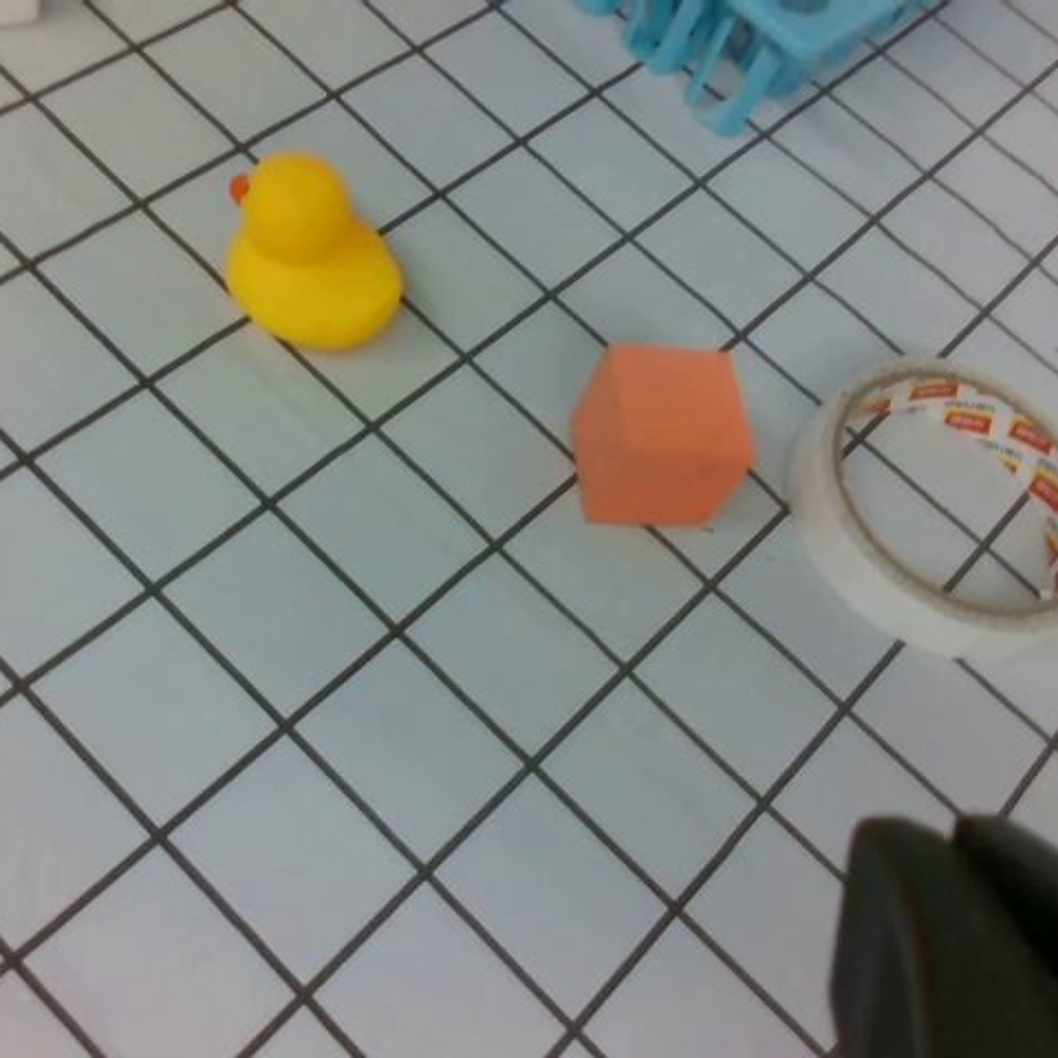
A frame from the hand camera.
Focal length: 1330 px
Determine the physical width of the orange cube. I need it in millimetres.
Maybe 53 millimetres.

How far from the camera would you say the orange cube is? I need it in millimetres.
The camera is 353 millimetres from the orange cube.

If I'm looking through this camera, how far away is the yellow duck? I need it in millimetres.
Roughly 365 millimetres.

